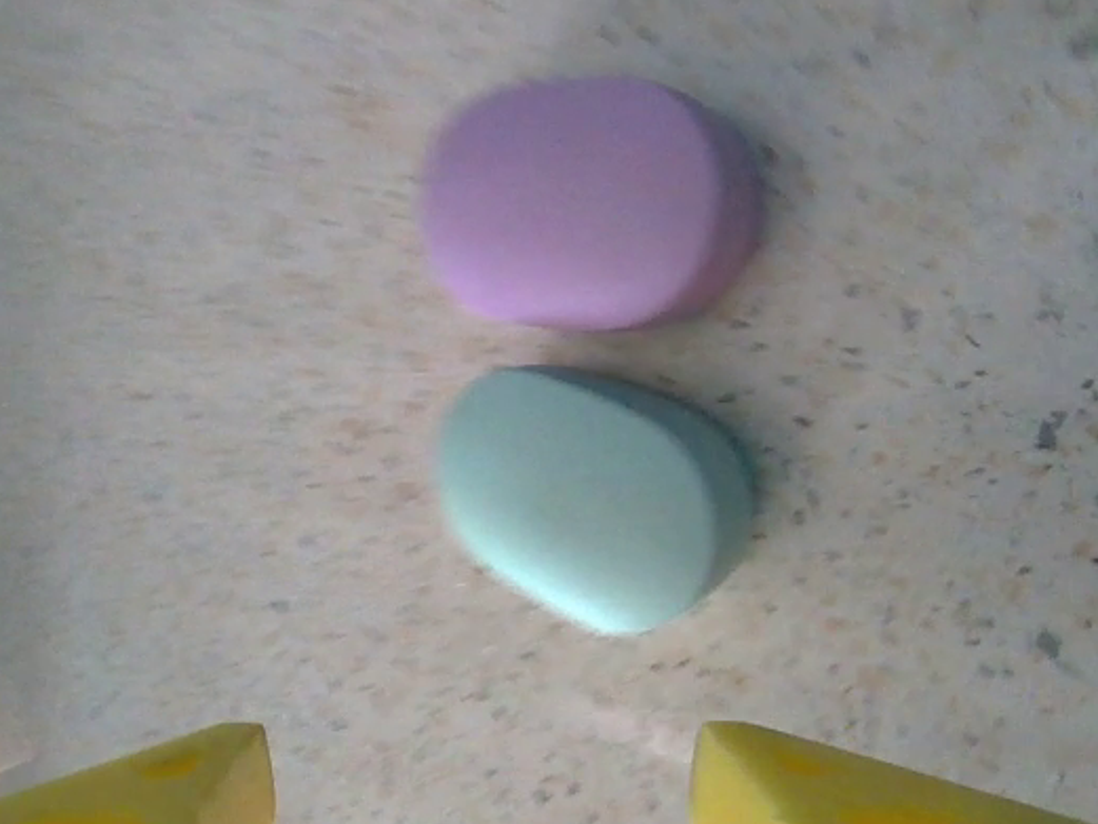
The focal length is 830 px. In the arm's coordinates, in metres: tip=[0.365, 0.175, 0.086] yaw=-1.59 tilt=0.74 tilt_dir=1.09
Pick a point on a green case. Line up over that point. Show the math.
Green case: at (593, 498)
Going straight down, the gripper lands at: (742, 595)
Offset right in the picture ~ -0.017 m
Offset up in the picture ~ 0.020 m
Picture right, in the arm's axes = (cos(yaw), sin(yaw)) = (cos(-1.59), sin(-1.59)) = (-0.019, -1.000)
Picture up, in the arm's axes = (-sin(yaw), cos(yaw)) = (1.000, -0.019)
Move = offset right * picture right + offset up * picture up = -0.017 * (-0.019, -1.000) + 0.020 * (1.000, -0.019) = (0.020, 0.017) m
Goal = tip + move = (0.365, 0.175) + (0.020, 0.017) = (0.385, 0.192) m
Length of the move = sqrt(0.020**2 + 0.017**2) = 0.026 m
Lined up before moving (within 0.02 m)? 0.026 >= 0.02, so no
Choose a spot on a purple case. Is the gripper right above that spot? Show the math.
Purple case: at (591, 203)
Going straight down, the gripper lands at: (742, 595)
Offset right in the picture ~ -0.016 m
Offset up in the picture ~ 0.068 m
Picture right, in the arm's axes = (cos(yaw), sin(yaw)) = (cos(-1.59), sin(-1.59)) = (-0.019, -1.000)
Picture up, in the arm's axes = (-sin(yaw), cos(yaw)) = (1.000, -0.019)
Move = offset right * picture right + offset up * picture up = -0.016 * (-0.019, -1.000) + 0.068 * (1.000, -0.019) = (0.068, 0.015) m
Goal = tip + move = (0.365, 0.175) + (0.068, 0.015) = (0.433, 0.190) m
Length of the move = sqrt(0.068**2 + 0.015**2) = 0.070 m
Lined up (within 0.02 m)? 0.070 >= 0.02, so no
